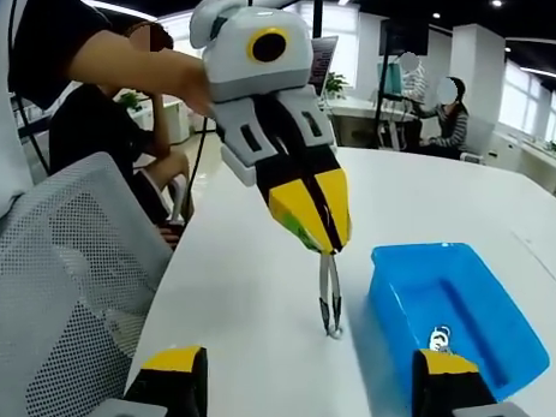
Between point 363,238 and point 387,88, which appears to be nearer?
point 363,238

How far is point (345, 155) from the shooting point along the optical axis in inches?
25.80

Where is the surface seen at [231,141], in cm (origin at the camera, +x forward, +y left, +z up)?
(16.1, 3.1, 4.4)

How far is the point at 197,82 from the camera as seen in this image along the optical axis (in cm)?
20.2

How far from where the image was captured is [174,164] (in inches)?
38.98

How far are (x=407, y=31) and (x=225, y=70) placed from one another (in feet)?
6.300

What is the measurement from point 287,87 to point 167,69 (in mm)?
125

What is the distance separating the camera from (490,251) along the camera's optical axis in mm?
283

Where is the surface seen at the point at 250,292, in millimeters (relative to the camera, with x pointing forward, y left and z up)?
(245, 29, -84)

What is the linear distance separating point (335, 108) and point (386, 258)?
2105 mm

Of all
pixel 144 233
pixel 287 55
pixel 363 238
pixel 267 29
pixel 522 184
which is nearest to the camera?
pixel 267 29

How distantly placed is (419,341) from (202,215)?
33.8 cm

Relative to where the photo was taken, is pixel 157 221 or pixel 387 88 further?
pixel 387 88

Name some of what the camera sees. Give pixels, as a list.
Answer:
- tweezers (329, 293)

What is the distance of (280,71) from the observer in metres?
0.164

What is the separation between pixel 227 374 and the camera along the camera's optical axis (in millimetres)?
166

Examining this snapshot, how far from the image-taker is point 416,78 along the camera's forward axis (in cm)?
194.2

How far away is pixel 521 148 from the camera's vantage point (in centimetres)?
178.1
